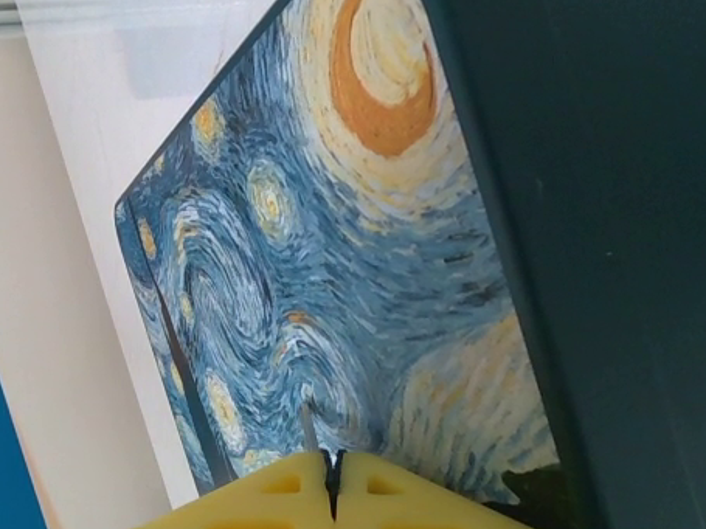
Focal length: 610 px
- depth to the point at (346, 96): 8.0 cm
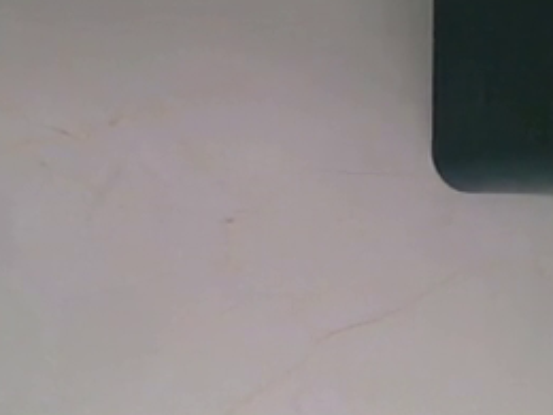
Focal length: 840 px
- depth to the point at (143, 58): 22.9 cm
